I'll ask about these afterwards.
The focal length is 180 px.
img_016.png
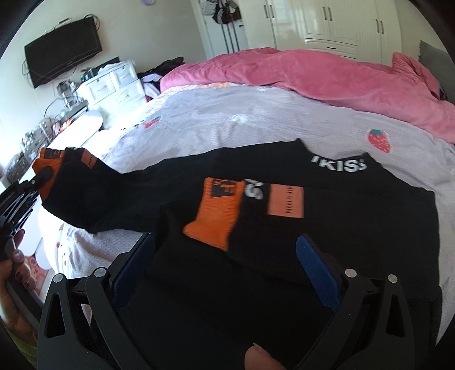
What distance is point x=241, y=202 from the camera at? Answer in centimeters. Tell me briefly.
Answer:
Depth: 19.9 cm.
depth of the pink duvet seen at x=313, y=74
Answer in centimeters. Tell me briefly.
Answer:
About 38.0 cm.
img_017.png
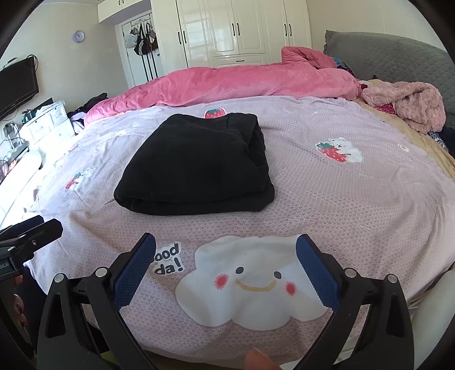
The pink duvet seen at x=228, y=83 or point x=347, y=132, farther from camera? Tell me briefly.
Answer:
The pink duvet seen at x=228, y=83 is further.
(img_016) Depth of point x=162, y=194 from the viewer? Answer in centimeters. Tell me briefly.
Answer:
Looks like 24.3 cm.
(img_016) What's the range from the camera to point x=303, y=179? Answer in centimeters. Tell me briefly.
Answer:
It's 22.0 cm away.
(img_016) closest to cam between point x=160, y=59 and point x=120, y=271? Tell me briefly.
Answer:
Should be point x=120, y=271.
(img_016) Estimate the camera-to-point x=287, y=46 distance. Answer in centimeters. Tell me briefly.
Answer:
The camera is 171.3 cm from point x=287, y=46.
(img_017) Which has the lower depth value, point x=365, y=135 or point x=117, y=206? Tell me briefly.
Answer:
Going with point x=117, y=206.
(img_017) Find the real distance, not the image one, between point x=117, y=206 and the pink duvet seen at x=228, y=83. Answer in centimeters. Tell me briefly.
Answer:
roughly 48.8 cm
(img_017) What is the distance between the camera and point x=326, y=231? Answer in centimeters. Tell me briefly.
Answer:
15.1 cm, roughly.
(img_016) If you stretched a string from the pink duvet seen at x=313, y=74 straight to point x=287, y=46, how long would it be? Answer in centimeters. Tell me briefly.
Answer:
Around 218.1 cm, point to point.
